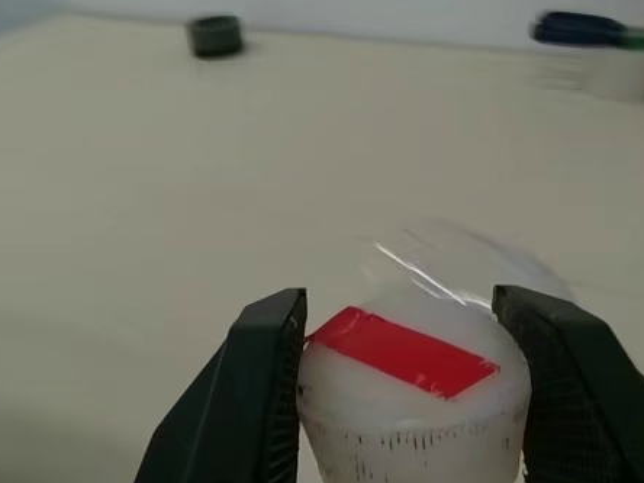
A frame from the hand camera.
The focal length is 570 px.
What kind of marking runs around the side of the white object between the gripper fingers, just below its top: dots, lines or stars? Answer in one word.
Lines

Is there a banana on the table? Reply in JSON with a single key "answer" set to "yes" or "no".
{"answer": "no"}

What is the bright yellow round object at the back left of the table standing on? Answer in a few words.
It's dark, not yellow; the pale tabletop.

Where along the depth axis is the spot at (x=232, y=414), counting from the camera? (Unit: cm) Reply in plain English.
The camera depth at the spot at (x=232, y=414) is 6.4 cm.

